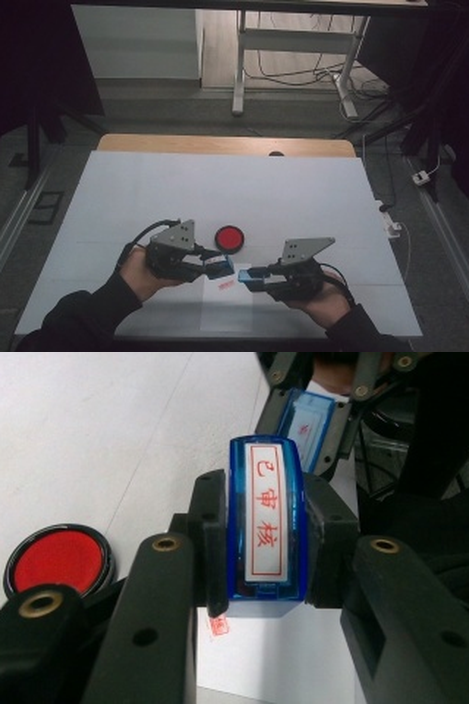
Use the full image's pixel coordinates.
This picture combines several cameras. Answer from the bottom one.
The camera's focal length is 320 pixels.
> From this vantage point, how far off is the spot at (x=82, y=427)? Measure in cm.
30.8 cm or so.
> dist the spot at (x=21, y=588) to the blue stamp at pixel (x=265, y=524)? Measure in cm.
18.3 cm or so.
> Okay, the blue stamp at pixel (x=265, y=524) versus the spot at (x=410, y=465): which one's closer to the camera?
Going with the blue stamp at pixel (x=265, y=524).
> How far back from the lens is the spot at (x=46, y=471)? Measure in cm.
Estimated at 27.3 cm.
